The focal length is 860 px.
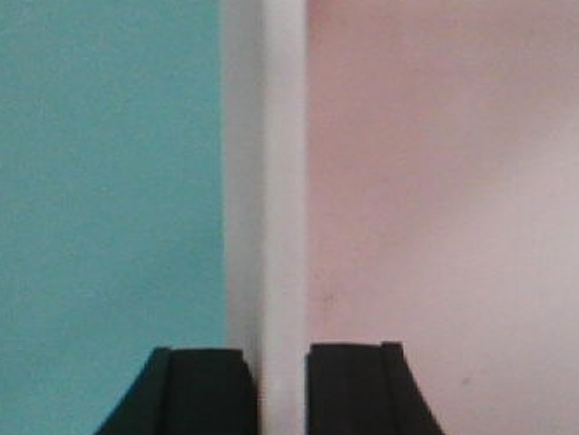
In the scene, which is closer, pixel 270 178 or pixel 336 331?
pixel 270 178

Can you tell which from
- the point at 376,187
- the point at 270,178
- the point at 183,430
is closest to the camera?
the point at 183,430

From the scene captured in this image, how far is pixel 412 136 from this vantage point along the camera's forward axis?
0.196 meters

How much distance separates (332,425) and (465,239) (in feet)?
0.382

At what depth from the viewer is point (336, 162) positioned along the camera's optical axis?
19.0cm

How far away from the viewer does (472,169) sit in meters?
0.199

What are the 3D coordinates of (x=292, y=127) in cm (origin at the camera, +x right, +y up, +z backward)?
(0.0, 1.2, -11.1)

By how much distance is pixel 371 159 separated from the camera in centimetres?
19.3

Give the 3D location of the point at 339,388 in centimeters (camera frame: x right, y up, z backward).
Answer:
(0.6, -1.9, -9.5)

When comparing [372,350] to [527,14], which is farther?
[527,14]

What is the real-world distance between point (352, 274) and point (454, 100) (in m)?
0.047

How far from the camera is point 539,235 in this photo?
200 mm

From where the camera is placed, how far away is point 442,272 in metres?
0.198

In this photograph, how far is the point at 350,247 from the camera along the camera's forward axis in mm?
193

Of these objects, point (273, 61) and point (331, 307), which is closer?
point (273, 61)

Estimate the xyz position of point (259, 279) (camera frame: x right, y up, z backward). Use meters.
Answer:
(-0.004, -0.008, -0.109)

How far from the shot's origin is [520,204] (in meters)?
0.200

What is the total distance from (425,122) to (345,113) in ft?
0.064

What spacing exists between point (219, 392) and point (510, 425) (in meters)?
0.128

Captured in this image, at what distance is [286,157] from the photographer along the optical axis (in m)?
0.111

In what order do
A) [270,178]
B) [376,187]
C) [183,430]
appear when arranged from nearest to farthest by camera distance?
[183,430], [270,178], [376,187]

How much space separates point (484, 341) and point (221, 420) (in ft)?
0.395

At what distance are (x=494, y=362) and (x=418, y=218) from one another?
1.53 inches
